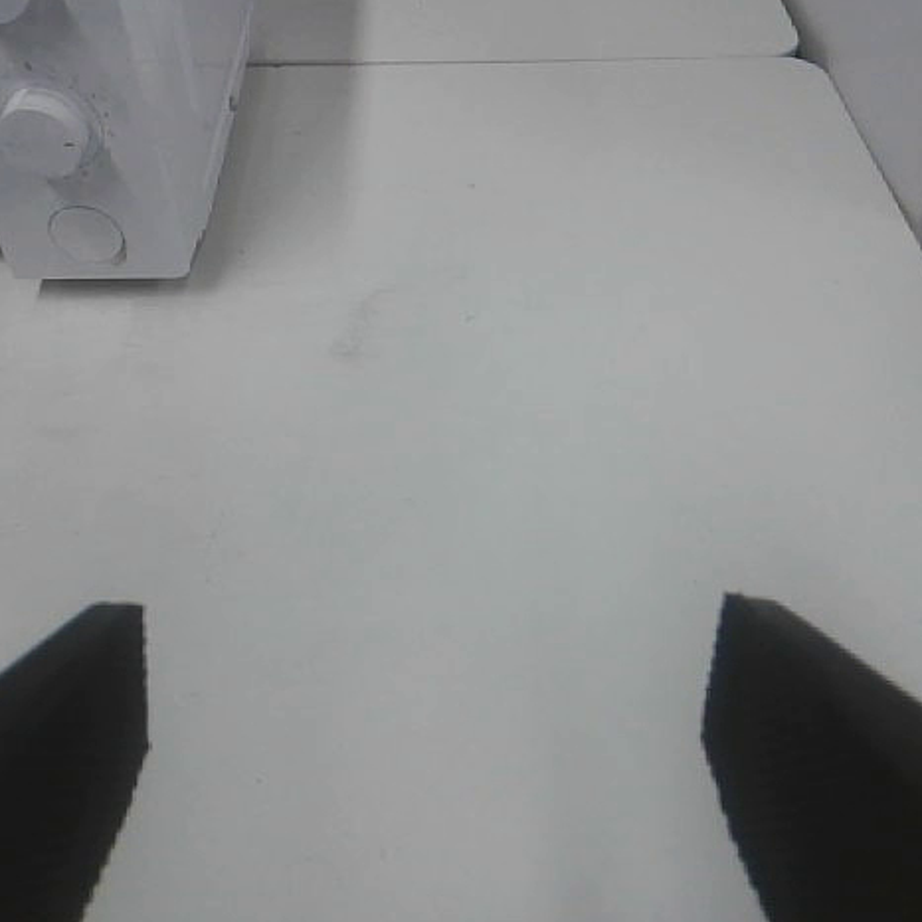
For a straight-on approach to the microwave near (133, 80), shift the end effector 12.1 centimeters to the left and 5.4 centimeters up.
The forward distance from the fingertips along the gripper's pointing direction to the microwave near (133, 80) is 36.1 centimeters.
